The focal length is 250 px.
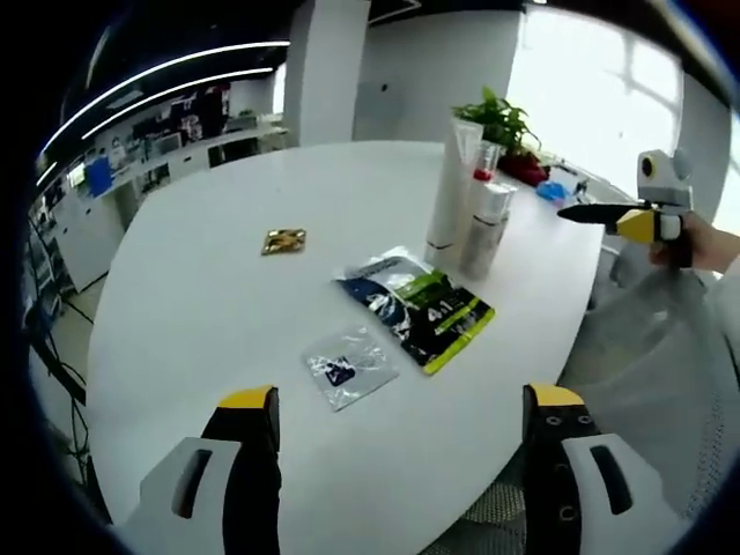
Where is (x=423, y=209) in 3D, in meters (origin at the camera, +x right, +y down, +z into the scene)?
(0.059, -0.147, 0.464)

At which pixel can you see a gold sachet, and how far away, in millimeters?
[283, 241], 329 millimeters

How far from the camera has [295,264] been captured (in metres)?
0.29

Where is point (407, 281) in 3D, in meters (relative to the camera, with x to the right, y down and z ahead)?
(0.016, -0.004, 0.286)

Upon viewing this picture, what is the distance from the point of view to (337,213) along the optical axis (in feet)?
1.35

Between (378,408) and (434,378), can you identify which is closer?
(378,408)

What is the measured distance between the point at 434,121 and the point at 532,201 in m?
2.35

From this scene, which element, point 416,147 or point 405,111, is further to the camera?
point 405,111

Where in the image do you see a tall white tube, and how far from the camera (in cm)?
[451,191], 24.9 cm

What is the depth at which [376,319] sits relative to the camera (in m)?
0.24

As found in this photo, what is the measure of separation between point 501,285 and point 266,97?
5991 mm

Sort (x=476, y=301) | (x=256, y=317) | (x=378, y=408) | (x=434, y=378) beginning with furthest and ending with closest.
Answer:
(x=476, y=301)
(x=256, y=317)
(x=434, y=378)
(x=378, y=408)

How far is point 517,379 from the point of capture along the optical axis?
0.20m

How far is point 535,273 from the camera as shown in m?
0.34

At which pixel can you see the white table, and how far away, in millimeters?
(231,311), 223 millimeters

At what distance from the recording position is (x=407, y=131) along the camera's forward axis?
264.3cm

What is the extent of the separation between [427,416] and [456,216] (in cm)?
21.4

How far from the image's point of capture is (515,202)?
0.61 m

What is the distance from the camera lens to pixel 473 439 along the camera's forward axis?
158mm

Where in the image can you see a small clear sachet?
(348, 367)

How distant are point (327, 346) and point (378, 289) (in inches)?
3.45

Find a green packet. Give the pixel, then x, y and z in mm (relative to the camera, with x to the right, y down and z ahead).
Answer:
(419,306), at (27, 23, 256)
